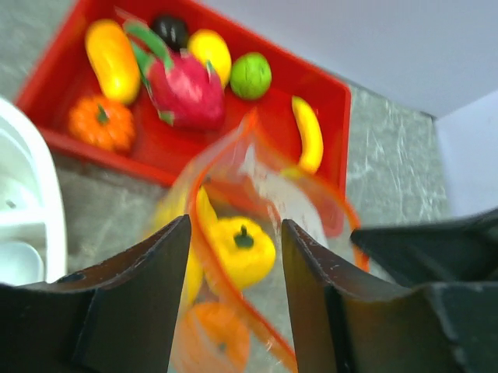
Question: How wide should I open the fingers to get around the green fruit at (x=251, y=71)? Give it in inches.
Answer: Looks like 2.6 inches.

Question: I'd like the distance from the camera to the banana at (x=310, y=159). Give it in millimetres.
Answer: Roughly 522 millimetres.

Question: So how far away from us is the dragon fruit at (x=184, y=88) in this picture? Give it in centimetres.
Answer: Close to 39.5 centimetres.

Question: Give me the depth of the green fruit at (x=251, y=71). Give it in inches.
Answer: The camera is 19.0 inches from the green fruit at (x=251, y=71).

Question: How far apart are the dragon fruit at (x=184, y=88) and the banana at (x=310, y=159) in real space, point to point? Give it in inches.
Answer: 9.5 inches or so.

